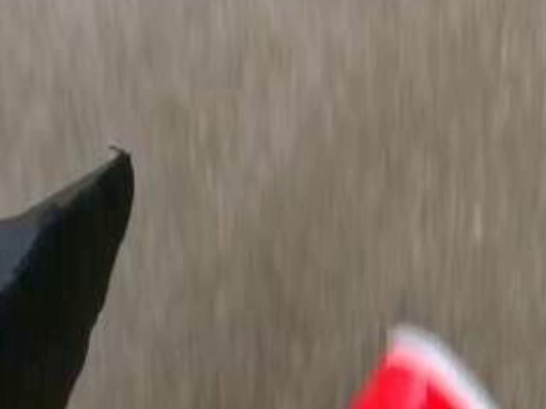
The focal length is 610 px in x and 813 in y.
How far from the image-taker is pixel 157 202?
0.222 meters

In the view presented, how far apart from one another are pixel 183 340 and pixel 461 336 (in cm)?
10.1

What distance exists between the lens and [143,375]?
0.206 meters

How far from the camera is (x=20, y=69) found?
23.0cm

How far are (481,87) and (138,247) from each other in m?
0.148

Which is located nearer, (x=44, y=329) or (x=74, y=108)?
(x=44, y=329)

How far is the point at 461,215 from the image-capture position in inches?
9.16

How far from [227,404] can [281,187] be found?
62 millimetres

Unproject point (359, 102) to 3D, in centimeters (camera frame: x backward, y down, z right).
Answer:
(-24.1, -3.1, 3.6)

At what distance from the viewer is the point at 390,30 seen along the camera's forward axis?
9.92 inches

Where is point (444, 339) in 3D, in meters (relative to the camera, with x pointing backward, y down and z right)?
(-0.218, 0.037, 0.064)

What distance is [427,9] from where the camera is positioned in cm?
25.7

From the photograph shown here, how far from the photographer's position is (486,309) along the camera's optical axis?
0.223 metres

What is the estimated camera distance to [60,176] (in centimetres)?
22.1

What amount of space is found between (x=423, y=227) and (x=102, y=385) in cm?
12.3

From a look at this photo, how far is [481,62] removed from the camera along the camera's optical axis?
0.252 meters

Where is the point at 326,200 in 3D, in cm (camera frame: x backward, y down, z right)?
(-22.9, -0.1, 2.1)

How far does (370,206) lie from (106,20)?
11.6 centimetres

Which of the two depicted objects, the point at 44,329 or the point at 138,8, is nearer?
the point at 44,329

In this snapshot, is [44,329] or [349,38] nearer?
[44,329]

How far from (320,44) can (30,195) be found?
117 mm
